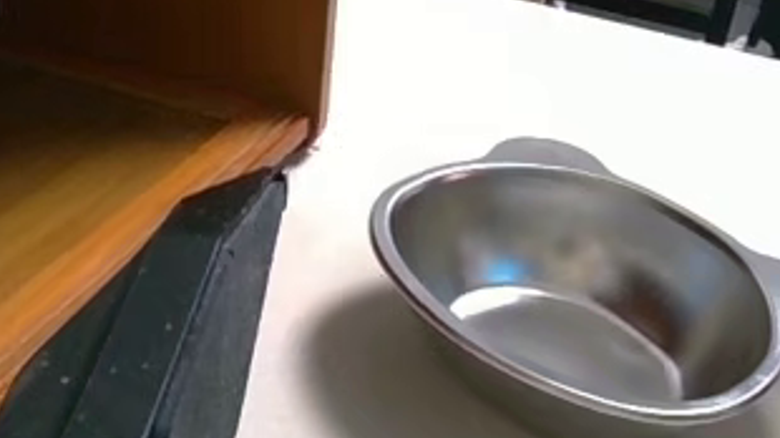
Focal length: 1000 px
How wide is the round steel bowl at (607, 315), so I know how far to open the claw? [millimeters] Number only.
Answer:
144
what is distance of the round steel bowl at (607, 315) to the camera
[millimeters] Number only.
Answer:
393
